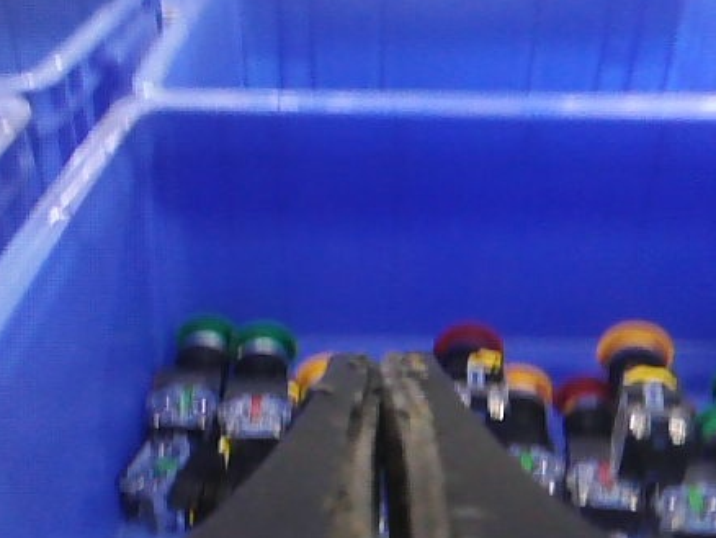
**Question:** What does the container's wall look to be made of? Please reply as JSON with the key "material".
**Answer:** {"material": "plastic"}

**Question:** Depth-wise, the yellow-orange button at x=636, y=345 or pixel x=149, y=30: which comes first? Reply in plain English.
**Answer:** Should be the yellow-orange button at x=636, y=345.

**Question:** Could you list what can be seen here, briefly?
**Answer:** Push-button switches with coloured caps, dark gripper fingers, a blue container

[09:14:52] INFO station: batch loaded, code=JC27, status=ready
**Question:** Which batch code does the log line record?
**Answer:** JC27

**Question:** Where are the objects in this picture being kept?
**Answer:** Inside a blue bin

